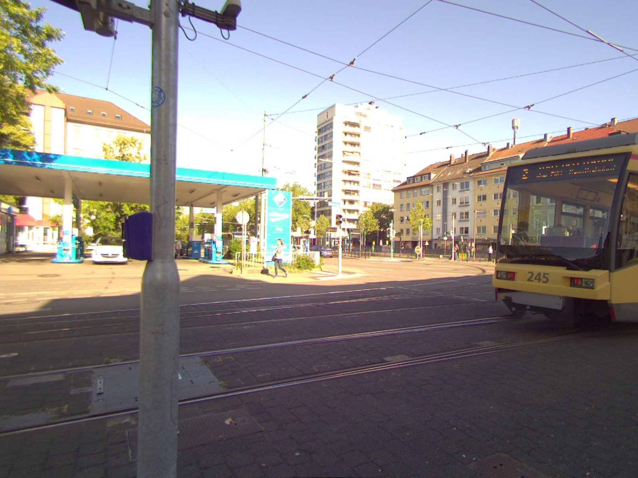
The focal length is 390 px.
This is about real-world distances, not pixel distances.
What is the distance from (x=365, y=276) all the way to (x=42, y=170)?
17.8m

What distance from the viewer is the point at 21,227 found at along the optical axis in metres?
47.2

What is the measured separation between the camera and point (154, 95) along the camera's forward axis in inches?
63.9

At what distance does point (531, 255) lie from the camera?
244 inches

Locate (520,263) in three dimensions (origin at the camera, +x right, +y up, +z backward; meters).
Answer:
(3.24, -0.37, -6.22)

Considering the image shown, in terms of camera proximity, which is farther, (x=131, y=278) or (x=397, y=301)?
(x=131, y=278)

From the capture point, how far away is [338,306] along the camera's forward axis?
819 centimetres

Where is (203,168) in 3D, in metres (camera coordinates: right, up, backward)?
(-6.47, 3.80, -22.26)

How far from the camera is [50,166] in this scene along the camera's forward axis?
19.8m

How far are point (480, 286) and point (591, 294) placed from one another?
70.7 inches

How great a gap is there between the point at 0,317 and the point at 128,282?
7189 millimetres

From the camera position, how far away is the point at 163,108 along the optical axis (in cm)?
170

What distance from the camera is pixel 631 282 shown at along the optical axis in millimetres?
5820

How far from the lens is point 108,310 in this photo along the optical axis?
7487 millimetres

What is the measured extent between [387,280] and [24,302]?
10608mm

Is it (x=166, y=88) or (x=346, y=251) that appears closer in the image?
(x=166, y=88)

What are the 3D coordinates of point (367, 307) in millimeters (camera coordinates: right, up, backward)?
(1015, -1383, -8207)

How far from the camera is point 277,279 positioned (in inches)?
606

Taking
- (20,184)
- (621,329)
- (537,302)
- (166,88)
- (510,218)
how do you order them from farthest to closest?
(20,184) > (510,218) > (621,329) > (537,302) > (166,88)

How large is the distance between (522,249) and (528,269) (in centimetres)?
36

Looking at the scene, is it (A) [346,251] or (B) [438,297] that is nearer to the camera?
(B) [438,297]

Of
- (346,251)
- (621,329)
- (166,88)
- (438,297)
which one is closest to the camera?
(166,88)

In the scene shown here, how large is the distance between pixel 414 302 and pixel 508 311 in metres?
3.16
